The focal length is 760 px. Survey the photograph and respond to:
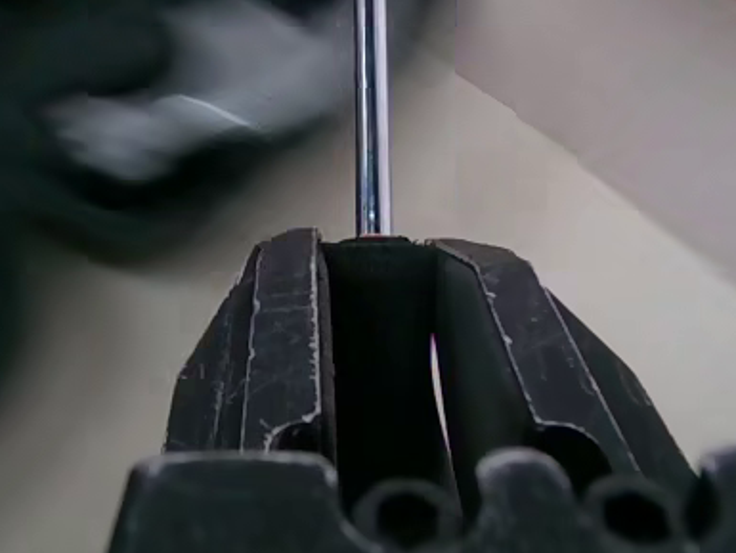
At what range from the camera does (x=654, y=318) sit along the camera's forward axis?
213mm

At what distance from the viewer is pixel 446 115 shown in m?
0.229

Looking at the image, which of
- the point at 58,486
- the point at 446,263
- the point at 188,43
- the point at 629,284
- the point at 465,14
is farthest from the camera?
the point at 465,14

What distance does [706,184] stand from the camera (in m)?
0.238

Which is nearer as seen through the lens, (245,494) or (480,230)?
(245,494)

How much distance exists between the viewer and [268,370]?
70mm

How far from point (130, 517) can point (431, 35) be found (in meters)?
0.211

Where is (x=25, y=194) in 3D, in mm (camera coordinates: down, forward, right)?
(-18, 162, -76)

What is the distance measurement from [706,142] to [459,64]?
83 mm

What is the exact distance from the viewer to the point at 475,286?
8.6 centimetres

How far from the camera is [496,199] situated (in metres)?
0.219

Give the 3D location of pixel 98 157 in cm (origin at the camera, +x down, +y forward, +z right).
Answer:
(-2.8, 17.4, -6.4)

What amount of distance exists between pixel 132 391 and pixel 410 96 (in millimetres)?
119

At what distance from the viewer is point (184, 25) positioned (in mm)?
192

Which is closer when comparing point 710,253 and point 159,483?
point 159,483

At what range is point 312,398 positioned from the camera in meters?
0.066

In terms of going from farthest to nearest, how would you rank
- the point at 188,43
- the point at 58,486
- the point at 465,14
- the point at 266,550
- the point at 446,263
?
the point at 465,14, the point at 188,43, the point at 58,486, the point at 446,263, the point at 266,550

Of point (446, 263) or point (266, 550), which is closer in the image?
point (266, 550)

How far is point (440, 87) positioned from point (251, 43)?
0.066 m

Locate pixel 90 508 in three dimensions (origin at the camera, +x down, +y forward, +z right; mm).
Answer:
(50, 162, -60)

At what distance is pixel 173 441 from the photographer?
6.5 centimetres

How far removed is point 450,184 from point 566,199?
1.40 inches

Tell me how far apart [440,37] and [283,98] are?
0.249 feet
